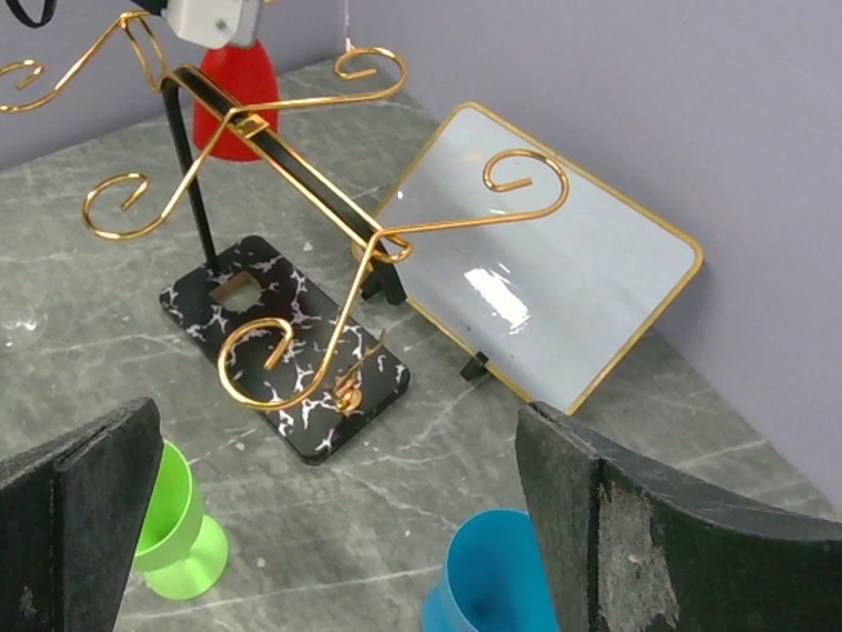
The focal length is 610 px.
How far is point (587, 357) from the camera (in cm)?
57.1
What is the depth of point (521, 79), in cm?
67.6
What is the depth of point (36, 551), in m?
0.088
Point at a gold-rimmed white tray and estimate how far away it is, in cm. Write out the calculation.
Pixel: (553, 296)
Edge pixels: (410, 167), (637, 341)
Apparent size = sqrt((637 - 410)**2 + (341 - 167)**2) = 286 px
Actual size ~ 29.6 cm
Distance = focal length * actual size / apparent size = 610 * 29.6 / 286 = 63.1 cm
